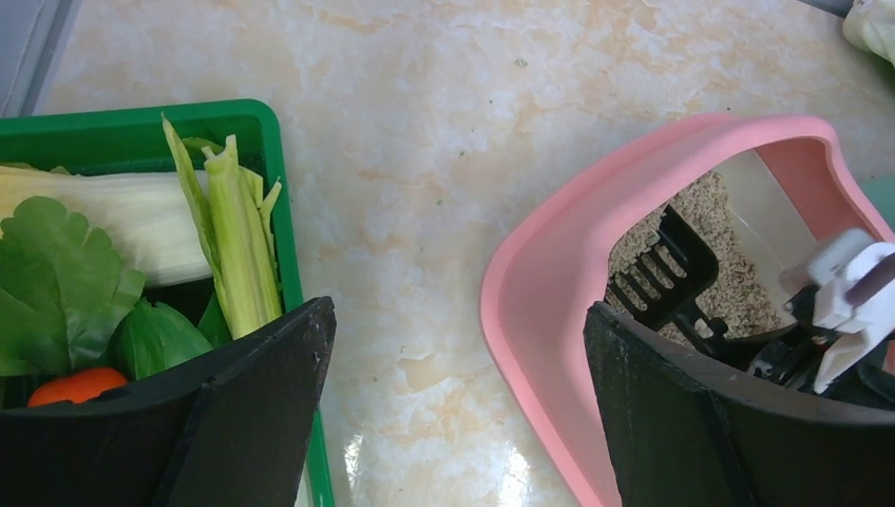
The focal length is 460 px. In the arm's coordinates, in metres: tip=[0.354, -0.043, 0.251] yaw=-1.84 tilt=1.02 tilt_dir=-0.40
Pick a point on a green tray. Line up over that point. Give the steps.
Green tray: pixel (107, 142)
Going straight down, the gripper lands at: (397, 315)
Error right in the image: about -0.199 m
Error up in the image: about 0.113 m
Image right, in the arm's axes = (cos(yaw), sin(yaw)) = (cos(-1.84), sin(-1.84)) = (-0.266, -0.964)
Image up, in the arm's axes = (-sin(yaw), cos(yaw)) = (0.964, -0.266)
Move = error right * image right + error up * image up = -0.199 * (-0.266, -0.964) + 0.113 * (0.964, -0.266) = (0.162, 0.162) m
New position = tip + move = (0.354, -0.043) + (0.162, 0.162) = (0.516, 0.119) m
Distance to move = sqrt(0.162^2 + 0.162^2) = 0.229 m
Lined up before the move (within 0.02 m)? 0.229 >= 0.02, so no
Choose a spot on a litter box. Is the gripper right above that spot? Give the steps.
Litter box: pixel (800, 201)
Going straight down, the gripper lands at: (397, 315)
Error right in the image: about 0.297 m
Error up in the image: about 0.086 m
Image right, in the arm's axes = (cos(yaw), sin(yaw)) = (cos(-1.84), sin(-1.84)) = (-0.266, -0.964)
Image up, in the arm's axes = (-sin(yaw), cos(yaw)) = (0.964, -0.266)
Move = error right * image right + error up * image up = 0.297 * (-0.266, -0.964) + 0.086 * (0.964, -0.266) = (0.004, -0.309) m
New position = tip + move = (0.354, -0.043) + (0.004, -0.309) = (0.358, -0.352) m
Distance to move = sqrt(0.004^2 + (-0.309)^2) = 0.309 m
Lined up (within 0.02 m)? 0.309 >= 0.02, so no
